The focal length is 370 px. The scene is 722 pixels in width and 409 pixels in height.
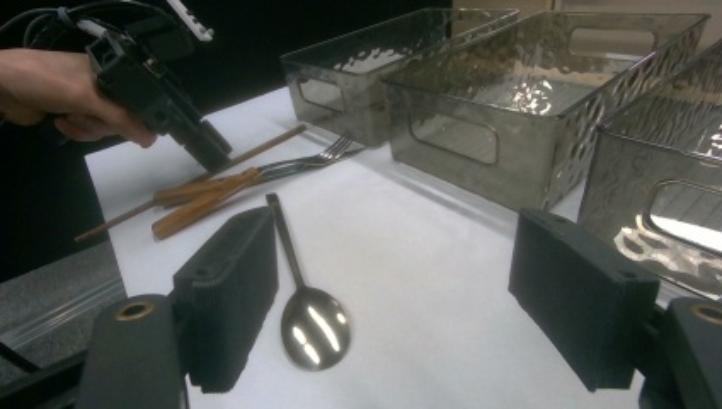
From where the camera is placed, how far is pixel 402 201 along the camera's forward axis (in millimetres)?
299

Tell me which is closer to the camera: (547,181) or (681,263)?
(681,263)

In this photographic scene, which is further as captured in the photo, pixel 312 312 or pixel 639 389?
pixel 312 312

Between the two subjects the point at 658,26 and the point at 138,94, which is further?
the point at 658,26

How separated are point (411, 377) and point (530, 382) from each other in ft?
0.18

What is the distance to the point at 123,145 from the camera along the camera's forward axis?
475 millimetres

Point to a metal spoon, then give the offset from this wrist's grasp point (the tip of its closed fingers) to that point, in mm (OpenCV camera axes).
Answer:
(310, 328), offset (-37, 64, 98)

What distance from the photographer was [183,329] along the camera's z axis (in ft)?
0.20

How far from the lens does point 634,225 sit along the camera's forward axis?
199 mm

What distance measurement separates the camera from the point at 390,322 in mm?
207

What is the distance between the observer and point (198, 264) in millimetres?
68

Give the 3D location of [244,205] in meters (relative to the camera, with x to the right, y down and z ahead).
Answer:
(-0.102, 0.001, 0.327)

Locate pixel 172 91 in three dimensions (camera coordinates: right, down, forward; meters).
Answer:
(-0.170, -0.103, 0.333)

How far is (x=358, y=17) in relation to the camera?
120.7 cm

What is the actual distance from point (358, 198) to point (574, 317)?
0.782 ft

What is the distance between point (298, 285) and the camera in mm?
236

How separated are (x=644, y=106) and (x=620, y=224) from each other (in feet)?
0.25

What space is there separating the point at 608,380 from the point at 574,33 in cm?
44.8
